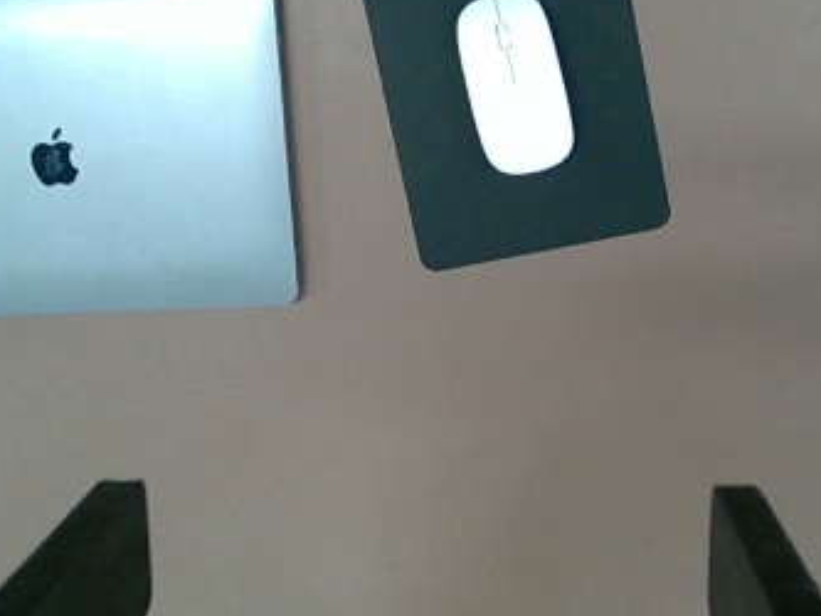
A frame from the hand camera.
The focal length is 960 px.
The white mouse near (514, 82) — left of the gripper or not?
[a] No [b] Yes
[a]
